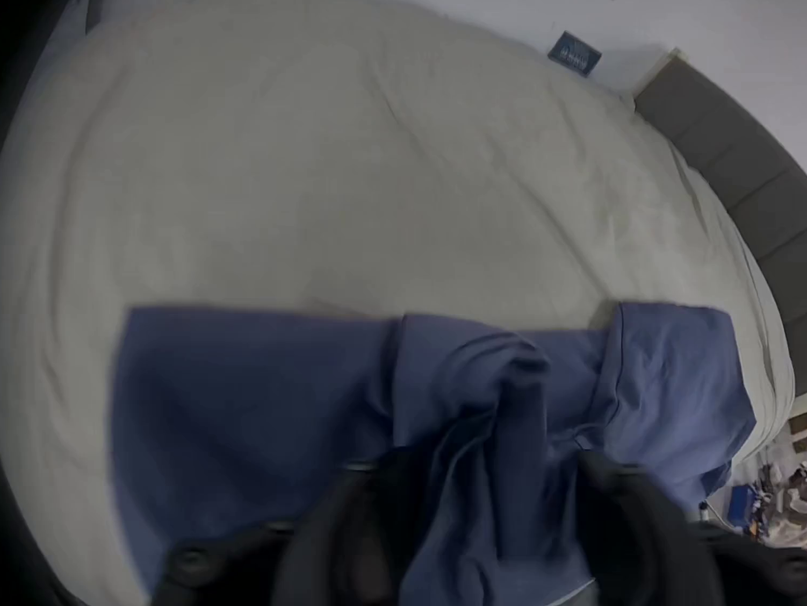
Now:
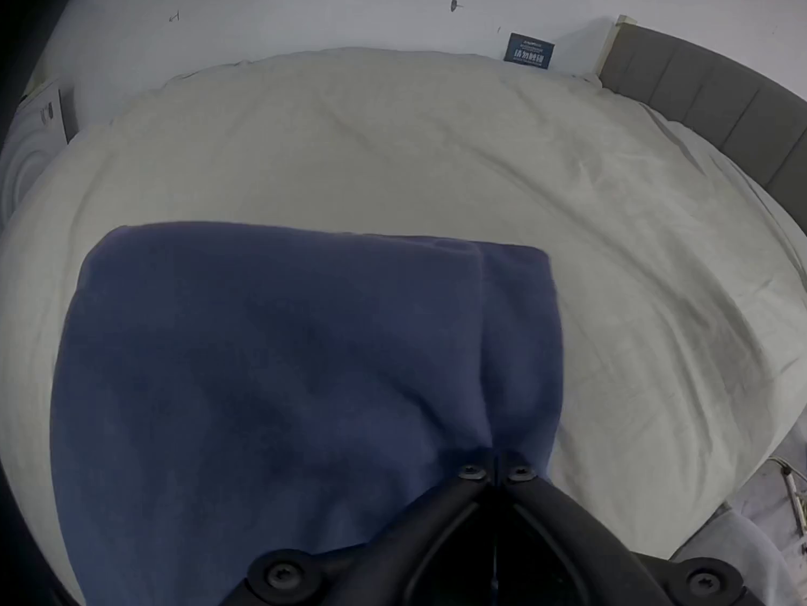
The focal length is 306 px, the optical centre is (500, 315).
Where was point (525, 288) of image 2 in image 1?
[561, 374]
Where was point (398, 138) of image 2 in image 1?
[450, 150]
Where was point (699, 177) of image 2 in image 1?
[703, 239]
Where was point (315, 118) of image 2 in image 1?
[365, 95]
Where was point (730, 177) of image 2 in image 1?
[730, 242]
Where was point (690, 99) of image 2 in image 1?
[716, 154]
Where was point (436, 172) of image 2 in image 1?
[484, 206]
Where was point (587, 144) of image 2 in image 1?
[616, 191]
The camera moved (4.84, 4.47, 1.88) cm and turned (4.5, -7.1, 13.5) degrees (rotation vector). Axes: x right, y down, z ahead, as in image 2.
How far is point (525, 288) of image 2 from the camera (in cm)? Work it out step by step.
Same point in image 1: (561, 374)
Lens distortion: small
Without the rotation = (561, 374) rotated by (-4.5, 7.1, -13.5) degrees = (619, 380)
Parallax in x = 619 - 525 = 94 px
Pixels from centre = 619 - 500 = 119 px
Depth = (focal length × move right - pixels from centre × move ahead) / parallax = (306 × 4.84 - 119 × 1.88) / 94 = (1481.04 - 223.72) / 94 = 1257.32 / 94 = 13.4 cm
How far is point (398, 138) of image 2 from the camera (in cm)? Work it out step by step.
Same point in image 1: (450, 150)
Lens distortion: too large to triangulate
Estimated depth ≈ 23.5 cm
